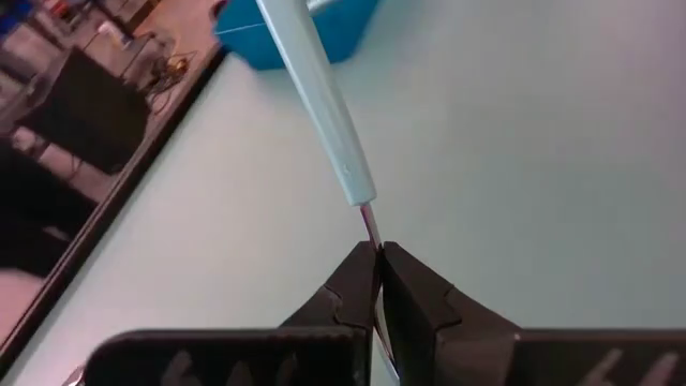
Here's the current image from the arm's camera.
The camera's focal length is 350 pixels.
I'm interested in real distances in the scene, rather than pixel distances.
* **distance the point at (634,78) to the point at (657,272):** 14.1 centimetres
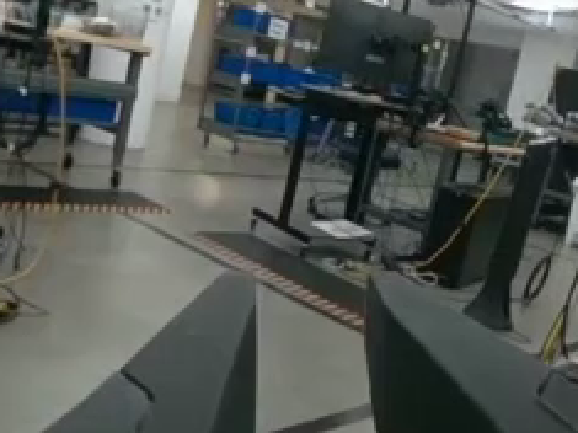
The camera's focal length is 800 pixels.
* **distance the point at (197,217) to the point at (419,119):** 141.8 centimetres
